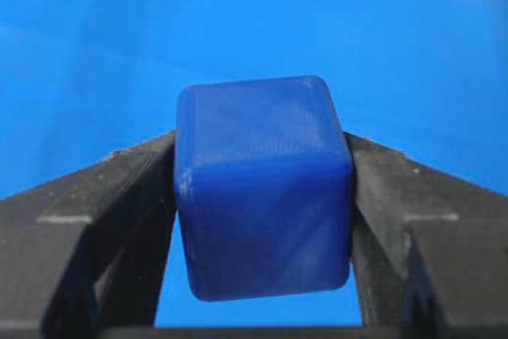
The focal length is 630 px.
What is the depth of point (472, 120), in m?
0.589
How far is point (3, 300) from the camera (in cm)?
7.7
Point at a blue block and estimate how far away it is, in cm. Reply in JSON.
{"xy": [263, 186], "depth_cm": 11.4}
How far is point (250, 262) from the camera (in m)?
0.126
